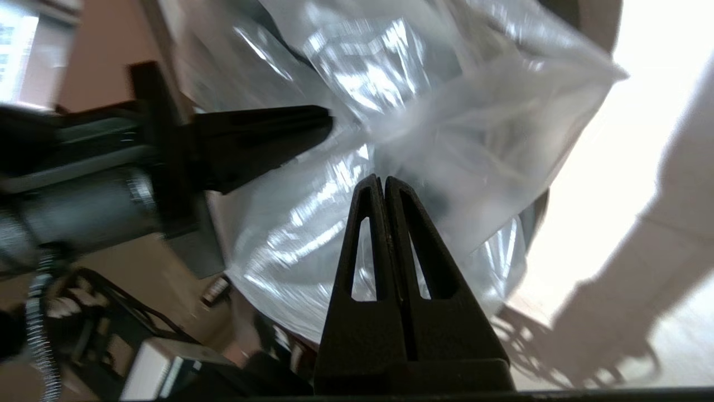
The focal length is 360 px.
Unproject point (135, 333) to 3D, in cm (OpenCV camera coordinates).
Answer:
(-33.1, 19.5, 53.7)

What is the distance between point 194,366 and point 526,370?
63.4 cm

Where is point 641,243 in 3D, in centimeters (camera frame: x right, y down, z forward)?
(35.1, 5.0, 43.8)

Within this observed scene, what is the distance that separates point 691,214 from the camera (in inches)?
15.17

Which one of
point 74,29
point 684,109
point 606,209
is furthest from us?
point 74,29

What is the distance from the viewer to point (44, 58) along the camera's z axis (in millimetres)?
597

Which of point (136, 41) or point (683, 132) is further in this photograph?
point (136, 41)

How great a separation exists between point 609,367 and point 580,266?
0.758ft

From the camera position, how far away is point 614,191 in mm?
419

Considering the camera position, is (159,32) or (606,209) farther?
(159,32)

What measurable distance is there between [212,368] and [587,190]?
0.557 m

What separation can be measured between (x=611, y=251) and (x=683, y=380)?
0.250 meters

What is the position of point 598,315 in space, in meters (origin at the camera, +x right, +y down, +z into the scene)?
(0.372, 0.174, 0.547)

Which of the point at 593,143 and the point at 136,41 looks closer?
the point at 593,143

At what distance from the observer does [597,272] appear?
19.71 inches

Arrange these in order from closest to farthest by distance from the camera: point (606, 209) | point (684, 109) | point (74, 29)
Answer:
1. point (684, 109)
2. point (606, 209)
3. point (74, 29)

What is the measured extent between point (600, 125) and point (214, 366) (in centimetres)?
58.3

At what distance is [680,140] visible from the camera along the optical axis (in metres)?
0.351

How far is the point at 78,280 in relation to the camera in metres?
0.590

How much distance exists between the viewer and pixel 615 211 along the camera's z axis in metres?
0.433

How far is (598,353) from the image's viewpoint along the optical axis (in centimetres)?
59.3

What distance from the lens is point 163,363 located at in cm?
49.9

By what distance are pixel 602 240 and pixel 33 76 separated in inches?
35.55
